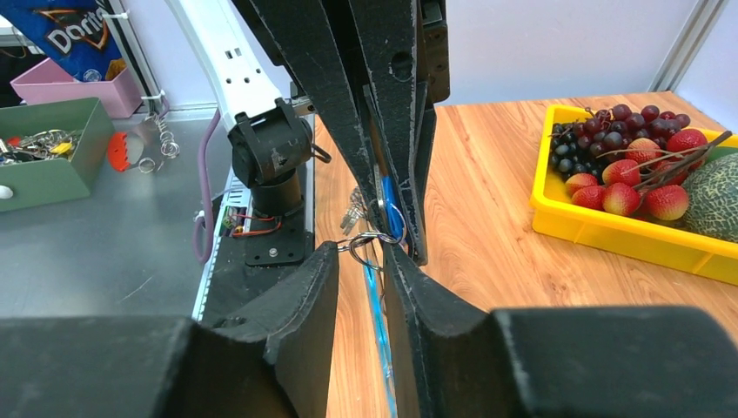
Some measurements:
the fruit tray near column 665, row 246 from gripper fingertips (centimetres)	42.7
